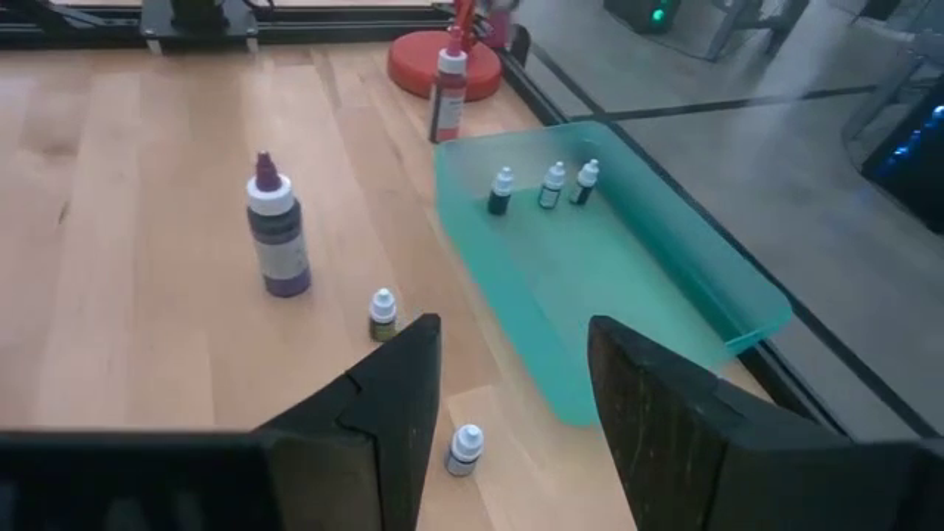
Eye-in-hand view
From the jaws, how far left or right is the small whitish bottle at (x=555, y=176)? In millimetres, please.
right: 69 millimetres
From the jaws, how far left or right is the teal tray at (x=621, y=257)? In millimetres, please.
right: 130 millimetres
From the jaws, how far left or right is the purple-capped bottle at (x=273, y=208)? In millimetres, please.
left: 135 millimetres
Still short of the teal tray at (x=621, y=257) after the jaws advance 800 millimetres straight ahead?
no
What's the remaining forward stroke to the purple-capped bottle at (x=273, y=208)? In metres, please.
0.202 metres
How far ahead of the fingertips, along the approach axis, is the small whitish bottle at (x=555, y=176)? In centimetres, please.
35.6 centimetres
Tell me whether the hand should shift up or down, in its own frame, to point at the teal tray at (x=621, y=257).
down
